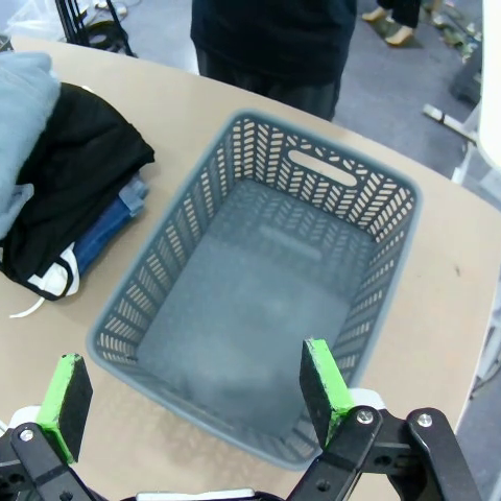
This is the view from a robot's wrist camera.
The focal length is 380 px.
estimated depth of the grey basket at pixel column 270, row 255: 46 cm
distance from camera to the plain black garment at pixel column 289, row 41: 59 cm
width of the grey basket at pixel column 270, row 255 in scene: 22 cm
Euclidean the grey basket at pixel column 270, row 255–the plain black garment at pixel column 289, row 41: 40 cm
